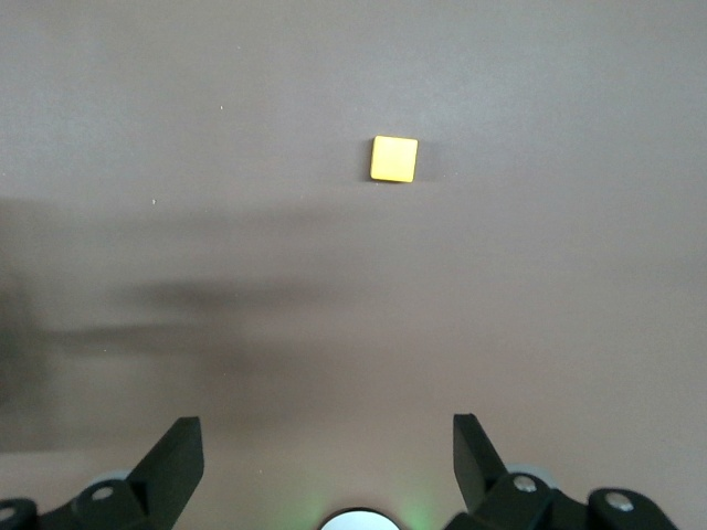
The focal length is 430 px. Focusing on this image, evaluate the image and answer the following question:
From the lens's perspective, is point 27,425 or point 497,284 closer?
point 497,284

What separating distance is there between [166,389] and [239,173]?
13.64 inches

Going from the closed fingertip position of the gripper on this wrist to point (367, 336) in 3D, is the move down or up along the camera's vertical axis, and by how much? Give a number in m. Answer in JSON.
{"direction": "down", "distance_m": 0.041}

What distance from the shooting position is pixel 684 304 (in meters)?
0.601

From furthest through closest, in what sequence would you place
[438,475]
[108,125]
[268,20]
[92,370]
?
[438,475]
[92,370]
[108,125]
[268,20]

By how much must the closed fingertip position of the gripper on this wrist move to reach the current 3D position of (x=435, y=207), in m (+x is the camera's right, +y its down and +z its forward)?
(0.117, -0.139, 0.406)

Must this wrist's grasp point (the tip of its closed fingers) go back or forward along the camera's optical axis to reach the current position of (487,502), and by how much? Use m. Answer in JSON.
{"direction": "back", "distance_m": 0.063}

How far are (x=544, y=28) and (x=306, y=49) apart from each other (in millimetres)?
289

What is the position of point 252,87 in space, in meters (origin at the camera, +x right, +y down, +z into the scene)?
(-0.130, -0.224, 0.532)

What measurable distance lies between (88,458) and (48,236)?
362 mm

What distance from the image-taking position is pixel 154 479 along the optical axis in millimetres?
114

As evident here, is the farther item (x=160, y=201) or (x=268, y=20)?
(x=160, y=201)

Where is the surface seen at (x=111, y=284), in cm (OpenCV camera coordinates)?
(-34.7, 2.5, 60.1)

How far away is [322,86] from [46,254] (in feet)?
1.459

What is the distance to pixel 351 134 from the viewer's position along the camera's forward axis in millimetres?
546

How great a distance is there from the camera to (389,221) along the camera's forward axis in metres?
0.575

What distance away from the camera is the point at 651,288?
59.5 centimetres

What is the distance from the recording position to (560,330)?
0.613m

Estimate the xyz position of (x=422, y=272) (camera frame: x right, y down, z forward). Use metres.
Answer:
(0.092, 0.008, 0.593)

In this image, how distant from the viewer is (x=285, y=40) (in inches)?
20.39

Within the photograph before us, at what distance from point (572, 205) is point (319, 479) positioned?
56.1 cm

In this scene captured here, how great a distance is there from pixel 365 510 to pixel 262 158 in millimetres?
576

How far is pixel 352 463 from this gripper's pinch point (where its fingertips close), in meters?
0.571

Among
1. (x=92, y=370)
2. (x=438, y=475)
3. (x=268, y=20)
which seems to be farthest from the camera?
(x=438, y=475)

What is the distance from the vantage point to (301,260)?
1.936ft

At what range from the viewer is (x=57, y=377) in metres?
0.640

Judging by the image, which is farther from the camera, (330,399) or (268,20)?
(330,399)
